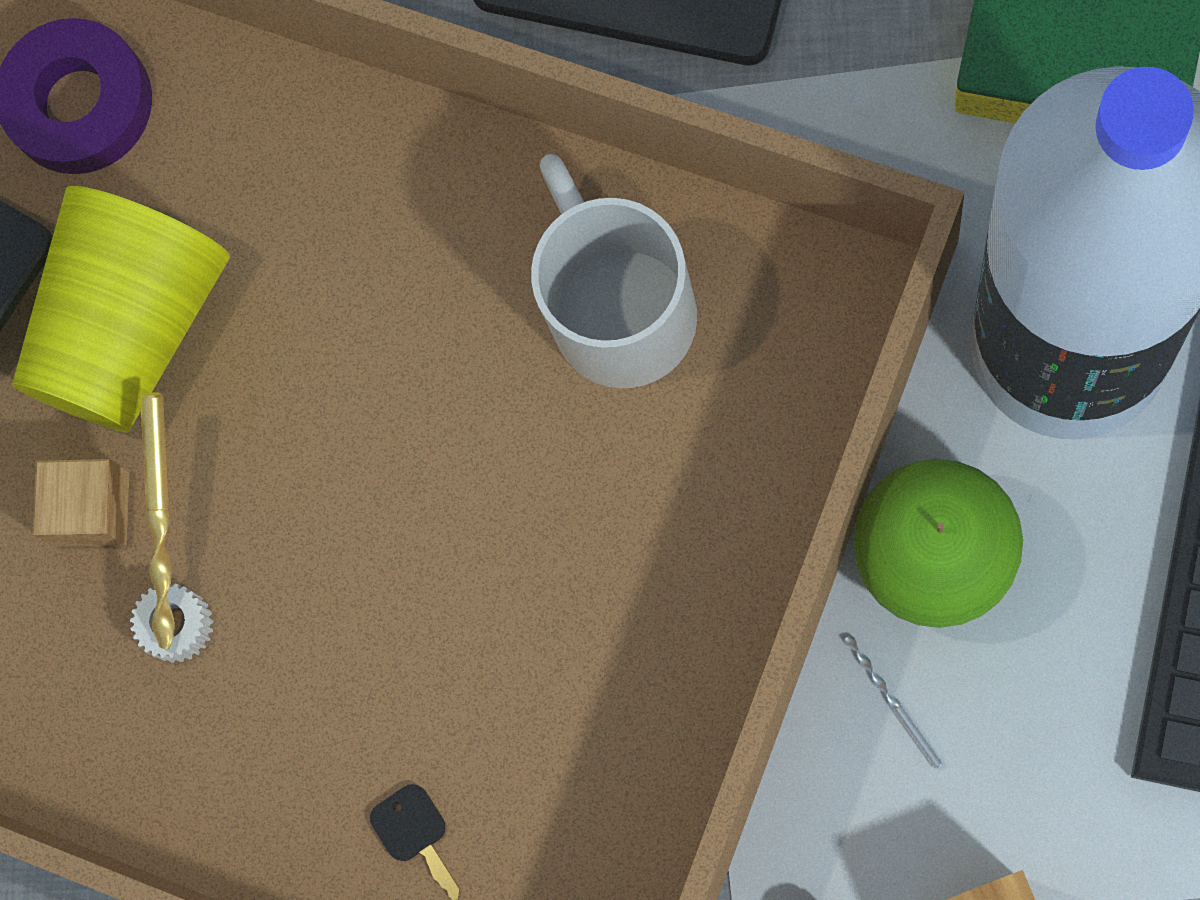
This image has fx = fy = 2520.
width of the cup at (112, 306) in scene (millimetres): 66
the cup at (112, 306) maximum length (millimetres): 97
further back: the bottle or the drill bit at (157, 511): drill bit
